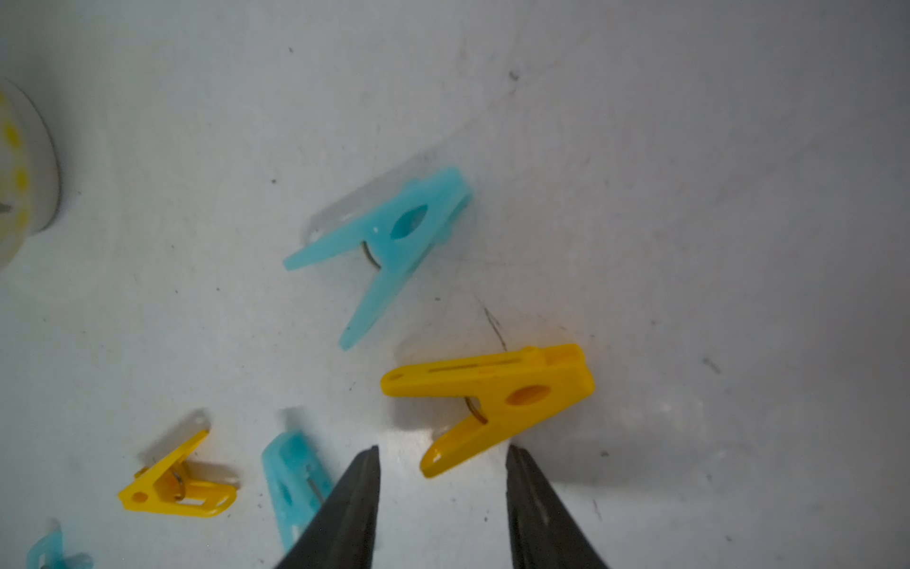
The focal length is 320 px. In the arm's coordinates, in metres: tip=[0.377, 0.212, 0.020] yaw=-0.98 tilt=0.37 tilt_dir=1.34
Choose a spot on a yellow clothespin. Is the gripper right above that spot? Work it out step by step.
Yellow clothespin: pixel (162, 490)
Spot straight below the gripper: (447, 466)
Error right in the picture ≈ -0.118 m
Error up in the picture ≈ -0.034 m
Picture right, in the arm's axes = (cos(yaw), sin(yaw)) = (cos(-0.98), sin(-0.98)) = (0.557, -0.830)
Picture up, in the arm's axes = (-sin(yaw), cos(yaw)) = (0.830, 0.557)
Move = error right × picture right + error up × picture up = -0.118 × (0.557, -0.830) + (-0.034) × (0.830, 0.557) = (-0.094, 0.079) m
Target = tip + move = (0.377, 0.212) + (-0.094, 0.079) = (0.283, 0.291) m
Distance to move = √((-0.094)² + 0.079²) = 0.123 m
Lined up (within 0.02 m)? 0.123 ≥ 0.02, so no
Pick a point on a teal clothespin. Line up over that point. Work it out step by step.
Teal clothespin: pixel (409, 224)
Spot straight below the gripper: (447, 466)
Error right in the picture ≈ -0.010 m
Error up in the picture ≈ 0.066 m
Picture right, in the arm's axes = (cos(yaw), sin(yaw)) = (cos(-0.98), sin(-0.98)) = (0.557, -0.830)
Picture up, in the arm's axes = (-sin(yaw), cos(yaw)) = (0.830, 0.557)
Move = error right × picture right + error up × picture up = -0.010 × (0.557, -0.830) + 0.066 × (0.830, 0.557) = (0.049, 0.045) m
Target = tip + move = (0.377, 0.212) + (0.049, 0.045) = (0.426, 0.257) m
Distance to move = √(0.049² + 0.045²) = 0.067 m
Lined up before moving (within 0.02 m)? 0.067 ≥ 0.02, so no
